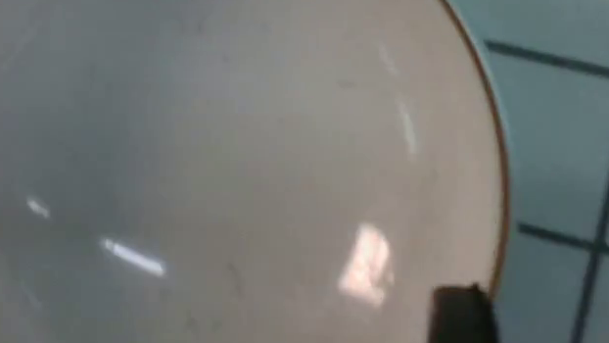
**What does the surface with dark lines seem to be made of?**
It seems to be made of ceramic tiles.

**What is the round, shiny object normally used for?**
Holding or serving food.

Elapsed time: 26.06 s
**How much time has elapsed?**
26.06 seconds have elapsed.

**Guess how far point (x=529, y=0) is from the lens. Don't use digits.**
Two hundred millimetres.

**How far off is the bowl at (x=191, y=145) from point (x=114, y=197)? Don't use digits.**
Twenty-four millimetres.

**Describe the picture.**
A blurry close-up shows a large, shiny, pale dish with a brown rim on a bluish surface with dark grid lines, and a dark object at the bottom edge.

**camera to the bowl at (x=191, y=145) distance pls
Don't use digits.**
Two hundred eighteen millimetres.

